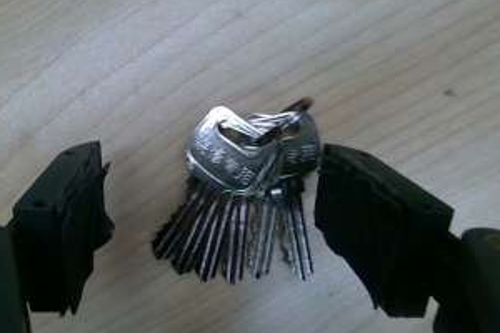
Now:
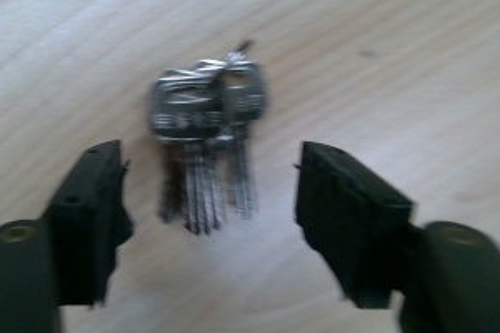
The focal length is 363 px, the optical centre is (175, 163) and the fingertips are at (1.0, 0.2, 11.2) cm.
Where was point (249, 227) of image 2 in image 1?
[306, 287]
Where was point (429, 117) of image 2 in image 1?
out of view
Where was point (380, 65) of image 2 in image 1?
[468, 105]
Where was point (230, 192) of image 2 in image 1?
[285, 249]
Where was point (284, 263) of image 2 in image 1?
[357, 327]
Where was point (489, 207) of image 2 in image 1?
out of view
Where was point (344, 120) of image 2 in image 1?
[426, 164]
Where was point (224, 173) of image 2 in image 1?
[278, 230]
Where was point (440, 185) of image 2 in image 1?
out of view
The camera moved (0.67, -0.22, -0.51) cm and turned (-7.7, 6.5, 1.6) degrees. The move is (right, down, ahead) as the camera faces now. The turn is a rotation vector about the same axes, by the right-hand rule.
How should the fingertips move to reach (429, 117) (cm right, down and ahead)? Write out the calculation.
Match in image 1: out of view, so can't triangulate
Depth by eye: about 12.3 cm
Right of the camera = (x - centre x) * depth / focal length = (429 - 175) * 12.3 / 363 = 8.6 cm
Down from the camera = (y - centre y) * depth / focal length = (117 - 163) * 12.3 / 363 = -1.6 cm
Offset = (right, down, depth) - fingertips = (8.6, -1.6, 12.3) - (1.0, 0.2, 11.2) = (7.6, -1.8, 1.1) cm
Would closing now pinch that exact spot? no
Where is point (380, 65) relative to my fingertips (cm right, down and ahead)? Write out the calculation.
Match in image 1: (468, 105)
Lens distortion: small
With the camera's turn undone = (468, 105) rotated by (7.7, -6.5, -1.6) degrees = (411, 53)
Shift in x = 411 - 380 = 31 px
Pixels from centre = 411 - 175 = 236 px
Depth = (focal length * move right - pixels from centre * move ahead) / shift = (363 * 0.67 - 236 * (-0.51)) / 31 = (243.21 - (-120.36)) / 31 = 363.57 / 31 = 11.7 cm
Right of the camera = (x - centre x) * depth / focal length = (380 - 175) * 11.7 / 363 = 6.6 cm
Down from the camera = (y - centre y) * depth / focal length = (65 - 163) * 11.7 / 363 = -3.2 cm
Offset = (right, down, depth) - fingertips = (6.6, -3.2, 11.7) - (1.0, 0.2, 11.2) = (5.6, -3.4, 0.5) cm
Would closing now pinch that exact spot? no
